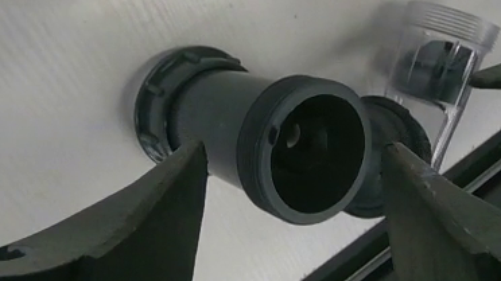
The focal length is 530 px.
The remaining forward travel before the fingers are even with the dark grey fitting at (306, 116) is 6 centimetres.
